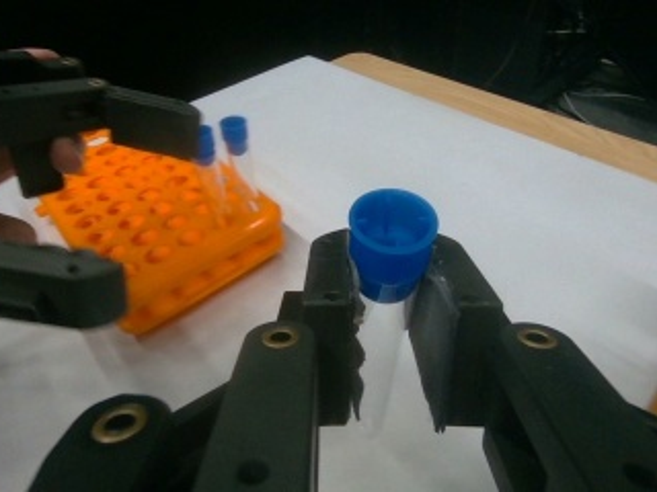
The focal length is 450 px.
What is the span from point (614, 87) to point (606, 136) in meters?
1.67

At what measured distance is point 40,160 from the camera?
0.18 meters

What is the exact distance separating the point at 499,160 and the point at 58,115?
0.35 m

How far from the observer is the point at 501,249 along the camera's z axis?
32.5cm

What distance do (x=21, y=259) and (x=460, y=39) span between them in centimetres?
163.9

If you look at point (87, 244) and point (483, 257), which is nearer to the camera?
point (87, 244)

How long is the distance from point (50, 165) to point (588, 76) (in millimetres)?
2170

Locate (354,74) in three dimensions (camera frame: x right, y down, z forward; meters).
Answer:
(0.033, -0.221, 0.575)

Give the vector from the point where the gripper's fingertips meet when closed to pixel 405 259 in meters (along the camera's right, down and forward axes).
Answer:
(0.001, -0.004, -0.041)

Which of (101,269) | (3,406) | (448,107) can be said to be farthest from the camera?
(448,107)

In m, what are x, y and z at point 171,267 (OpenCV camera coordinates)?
(-0.095, 0.013, 0.273)

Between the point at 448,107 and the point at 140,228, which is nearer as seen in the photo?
the point at 140,228

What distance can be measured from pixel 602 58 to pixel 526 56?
696 millimetres

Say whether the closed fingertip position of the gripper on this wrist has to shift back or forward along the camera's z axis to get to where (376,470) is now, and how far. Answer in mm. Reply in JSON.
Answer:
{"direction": "forward", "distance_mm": 109}

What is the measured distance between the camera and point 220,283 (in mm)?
304

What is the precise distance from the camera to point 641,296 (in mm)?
283

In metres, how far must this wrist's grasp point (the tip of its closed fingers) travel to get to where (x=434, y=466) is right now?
0.15

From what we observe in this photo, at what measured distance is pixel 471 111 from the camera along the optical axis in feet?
1.69

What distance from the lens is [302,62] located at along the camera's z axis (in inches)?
24.43

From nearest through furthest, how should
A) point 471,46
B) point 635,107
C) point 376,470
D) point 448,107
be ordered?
1. point 376,470
2. point 448,107
3. point 471,46
4. point 635,107

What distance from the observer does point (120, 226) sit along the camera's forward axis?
0.31 meters

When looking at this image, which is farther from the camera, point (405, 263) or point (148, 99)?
point (148, 99)

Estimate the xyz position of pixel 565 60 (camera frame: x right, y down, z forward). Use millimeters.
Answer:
(893, -700, 1650)

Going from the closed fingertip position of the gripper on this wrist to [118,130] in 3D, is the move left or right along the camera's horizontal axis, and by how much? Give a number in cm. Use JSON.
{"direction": "left", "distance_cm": 10.3}

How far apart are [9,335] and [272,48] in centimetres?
109.9

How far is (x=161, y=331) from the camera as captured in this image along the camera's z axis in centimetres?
29.6

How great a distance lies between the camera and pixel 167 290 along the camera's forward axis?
272 mm
